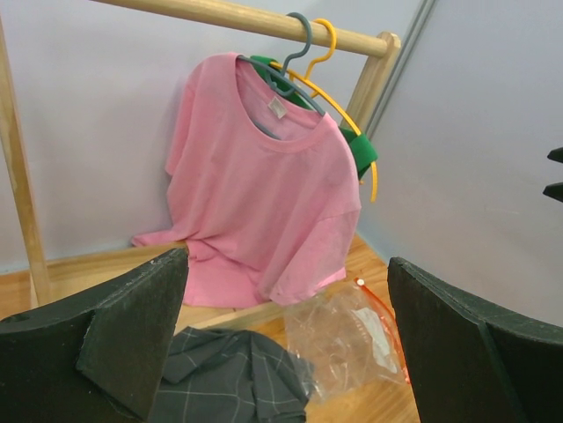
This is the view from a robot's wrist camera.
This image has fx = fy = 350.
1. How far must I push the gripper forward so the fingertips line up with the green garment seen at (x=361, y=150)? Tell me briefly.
31.8 cm forward.
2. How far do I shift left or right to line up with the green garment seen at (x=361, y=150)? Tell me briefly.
From here, 10.3 cm right.
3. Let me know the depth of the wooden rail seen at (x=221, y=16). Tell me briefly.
Its depth is about 40.3 cm.
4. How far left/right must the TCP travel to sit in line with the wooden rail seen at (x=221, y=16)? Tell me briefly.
Close to 8.5 cm left.
